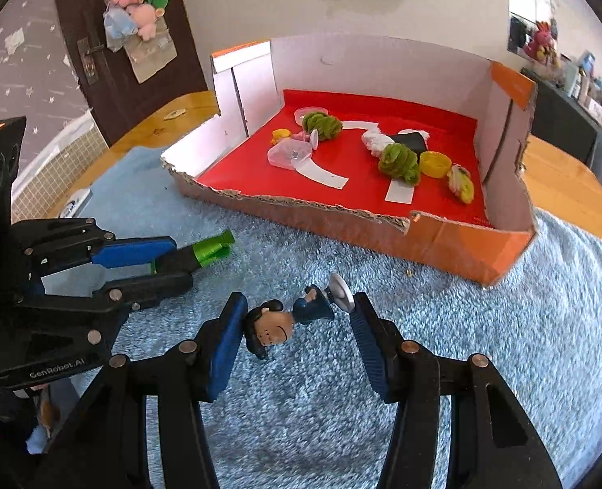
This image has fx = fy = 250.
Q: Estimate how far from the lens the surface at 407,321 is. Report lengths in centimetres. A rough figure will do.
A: 13 cm
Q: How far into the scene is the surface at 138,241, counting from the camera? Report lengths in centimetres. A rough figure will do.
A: 14 cm
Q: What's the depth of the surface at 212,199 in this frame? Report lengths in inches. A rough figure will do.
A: 8 in
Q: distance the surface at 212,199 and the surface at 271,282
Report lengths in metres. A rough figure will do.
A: 0.09 m
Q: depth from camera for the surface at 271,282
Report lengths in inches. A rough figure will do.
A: 6 in
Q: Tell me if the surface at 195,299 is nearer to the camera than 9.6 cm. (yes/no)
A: no
